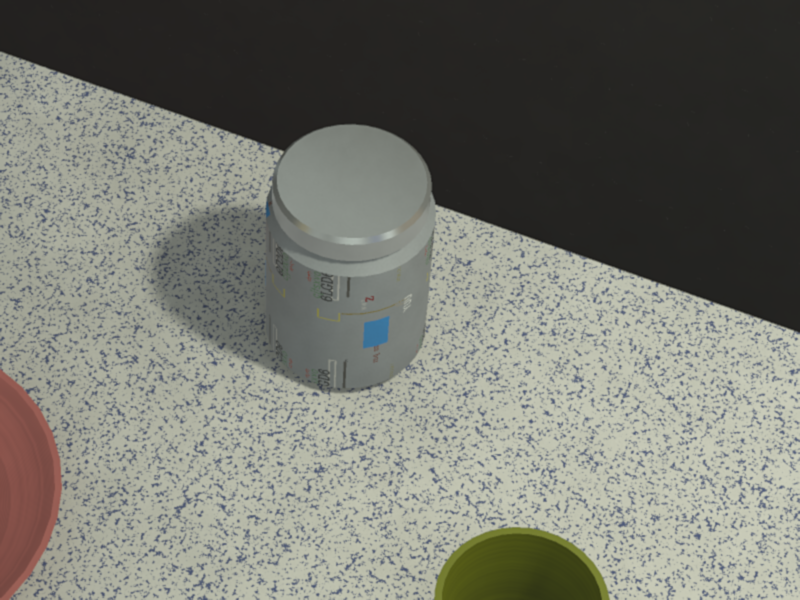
Depth of the jar at column 348, row 255 from the viewer? I need it in centimeters. Roughly is fine. Answer: 93
If I'm looking through this camera, how far away is the spot at pixel column 68, row 26? I need it in centimeters. Roughly is fine. Answer: 157
Could you estimate how far the spot at pixel column 447, row 460 is from the camera? I need it in centimeters. Roughly is fine. Answer: 99
Tell me if the spot at pixel column 365, row 260 is beyond 40 cm from the camera. True or false? Answer: true
From where this photo was taken, how far away is the spot at pixel column 574, row 553? I need it in centimeters. Roughly is fine. Answer: 86
The spot at pixel column 574, row 553 is how far from the jar at column 348, row 255? I need it in centimeters. Roughly is fine. Answer: 17
Need depth of the spot at pixel column 552, row 454 from the camera. I need it in centimeters. Roughly is fine. Answer: 99
How far does the spot at pixel column 18, row 405 lie from the point of view of this shot? I need it in centimeters. Roughly is fine. Answer: 97
